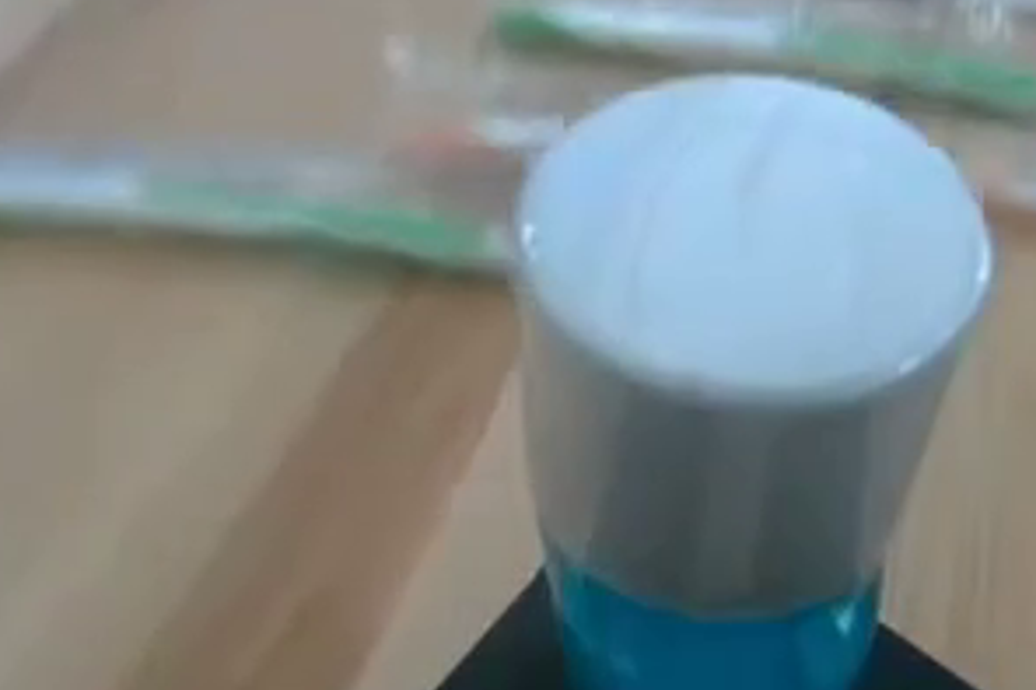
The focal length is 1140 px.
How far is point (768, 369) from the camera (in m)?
0.047
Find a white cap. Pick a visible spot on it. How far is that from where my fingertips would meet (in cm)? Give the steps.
Where the fingertips would meet: pixel (675, 594), depth ≈ 11.0 cm
White cap: pixel (754, 243), depth ≈ 5.0 cm
Ahead = object depth - fingertip depth = 5.0 - 11.0 = -6.0 cm
Right of the fingertips ≈ -0.2 cm
Down from the fingertips ≈ -2.6 cm
Straight-line distance = √(ahead² + right² + down²) = √((-6.0)² + (-0.2)² + (-2.6)²) = 6.5 cm
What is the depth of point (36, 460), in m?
0.175
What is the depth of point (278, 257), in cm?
20.3
